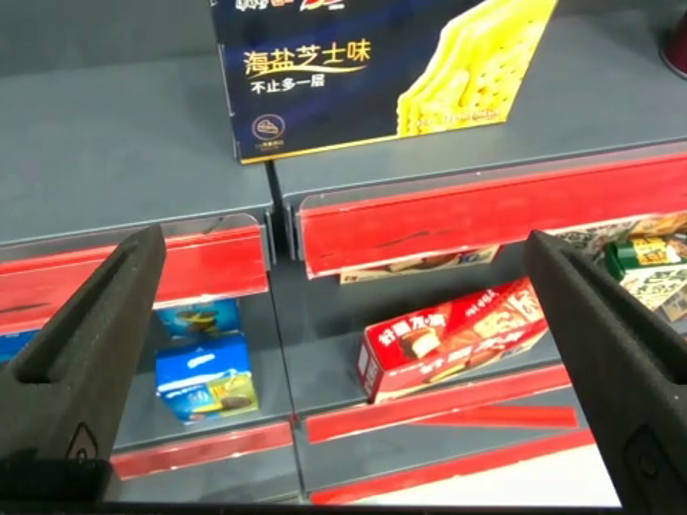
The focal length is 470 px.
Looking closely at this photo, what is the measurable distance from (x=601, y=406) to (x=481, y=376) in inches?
20.48

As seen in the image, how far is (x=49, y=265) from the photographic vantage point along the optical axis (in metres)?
0.210

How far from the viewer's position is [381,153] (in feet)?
0.818

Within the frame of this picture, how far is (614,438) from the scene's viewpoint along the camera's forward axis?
0.090 m

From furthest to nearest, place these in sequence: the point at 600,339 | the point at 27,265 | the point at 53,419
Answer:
the point at 27,265
the point at 600,339
the point at 53,419

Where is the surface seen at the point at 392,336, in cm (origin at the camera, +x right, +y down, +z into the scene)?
(5.2, 8.5, 50.1)

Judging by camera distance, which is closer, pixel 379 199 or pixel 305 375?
pixel 379 199

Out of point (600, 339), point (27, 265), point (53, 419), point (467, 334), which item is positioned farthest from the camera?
point (467, 334)

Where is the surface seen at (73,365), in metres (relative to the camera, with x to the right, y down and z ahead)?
(-0.045, 0.018, 0.076)

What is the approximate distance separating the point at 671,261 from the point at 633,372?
0.538 m

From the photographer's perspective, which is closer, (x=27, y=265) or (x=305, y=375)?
(x=27, y=265)

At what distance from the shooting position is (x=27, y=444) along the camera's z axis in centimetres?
6.3

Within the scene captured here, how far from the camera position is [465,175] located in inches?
9.68

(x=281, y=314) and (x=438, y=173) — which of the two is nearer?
(x=438, y=173)

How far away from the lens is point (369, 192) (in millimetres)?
237

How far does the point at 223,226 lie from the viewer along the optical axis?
225mm

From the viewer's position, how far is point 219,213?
0.734 feet

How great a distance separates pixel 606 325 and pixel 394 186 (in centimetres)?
15.6

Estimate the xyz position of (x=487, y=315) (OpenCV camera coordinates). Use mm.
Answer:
(155, 63, 519)

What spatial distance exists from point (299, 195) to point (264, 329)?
0.405 metres

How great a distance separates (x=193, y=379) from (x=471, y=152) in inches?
13.22

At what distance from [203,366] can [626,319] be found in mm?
416

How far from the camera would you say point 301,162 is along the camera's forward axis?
0.243 meters
